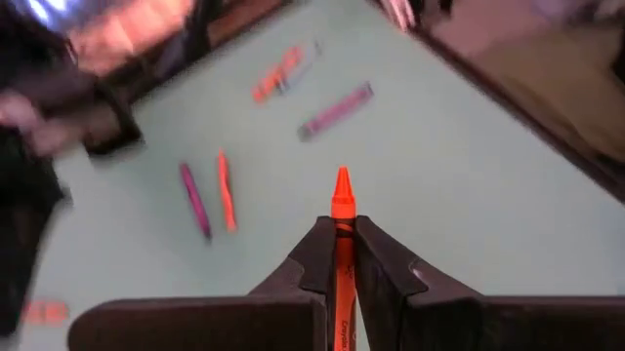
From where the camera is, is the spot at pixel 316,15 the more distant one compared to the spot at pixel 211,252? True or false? true
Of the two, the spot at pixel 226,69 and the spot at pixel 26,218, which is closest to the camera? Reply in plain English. Going with the spot at pixel 26,218.
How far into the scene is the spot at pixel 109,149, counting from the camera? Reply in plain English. That's 18 cm.
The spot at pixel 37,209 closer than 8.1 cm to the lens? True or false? false
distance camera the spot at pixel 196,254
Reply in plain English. 32 cm from the camera.
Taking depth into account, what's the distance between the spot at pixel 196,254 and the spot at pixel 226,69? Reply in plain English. ~25 cm
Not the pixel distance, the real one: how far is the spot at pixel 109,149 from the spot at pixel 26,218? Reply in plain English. 5 cm
